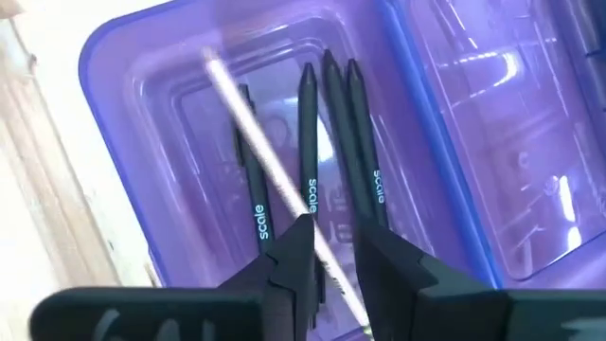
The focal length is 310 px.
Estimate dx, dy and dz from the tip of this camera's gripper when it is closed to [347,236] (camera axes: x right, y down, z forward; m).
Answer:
(0.016, 0.019, 0.070)

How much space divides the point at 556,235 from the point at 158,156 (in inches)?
9.64

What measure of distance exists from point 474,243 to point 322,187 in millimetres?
85

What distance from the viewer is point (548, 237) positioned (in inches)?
7.68

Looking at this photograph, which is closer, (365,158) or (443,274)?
(443,274)

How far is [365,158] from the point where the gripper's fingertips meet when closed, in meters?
0.07

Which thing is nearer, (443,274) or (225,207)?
(443,274)

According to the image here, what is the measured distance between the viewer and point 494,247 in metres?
0.19

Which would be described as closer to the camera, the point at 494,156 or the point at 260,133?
the point at 260,133

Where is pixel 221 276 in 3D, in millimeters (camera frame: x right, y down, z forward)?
(-45, 57, 167)

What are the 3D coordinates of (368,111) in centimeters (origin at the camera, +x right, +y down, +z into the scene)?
(3.6, -3.3, 17.0)

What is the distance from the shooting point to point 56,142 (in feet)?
0.54

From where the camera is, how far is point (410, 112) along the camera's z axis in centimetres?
16.4

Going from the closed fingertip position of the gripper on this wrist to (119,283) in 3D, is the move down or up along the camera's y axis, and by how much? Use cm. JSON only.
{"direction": "down", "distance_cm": 4.3}

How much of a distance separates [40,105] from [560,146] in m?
0.31

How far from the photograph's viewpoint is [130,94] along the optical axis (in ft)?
0.48

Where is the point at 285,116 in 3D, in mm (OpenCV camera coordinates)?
(-10, -31, 176)

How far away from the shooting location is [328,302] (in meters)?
0.18

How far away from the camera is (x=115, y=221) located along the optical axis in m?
0.17

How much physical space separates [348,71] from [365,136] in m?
0.04

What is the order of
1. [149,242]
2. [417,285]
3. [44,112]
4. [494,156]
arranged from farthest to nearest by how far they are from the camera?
[494,156]
[44,112]
[149,242]
[417,285]

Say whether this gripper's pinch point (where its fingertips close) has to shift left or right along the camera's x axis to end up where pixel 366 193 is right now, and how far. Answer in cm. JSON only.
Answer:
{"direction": "right", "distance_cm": 2.5}

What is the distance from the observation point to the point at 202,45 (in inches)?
6.21

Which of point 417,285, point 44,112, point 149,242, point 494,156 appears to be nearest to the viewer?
point 417,285

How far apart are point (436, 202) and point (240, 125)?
0.390 feet

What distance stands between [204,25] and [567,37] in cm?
22.6

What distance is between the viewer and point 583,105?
0.658 feet
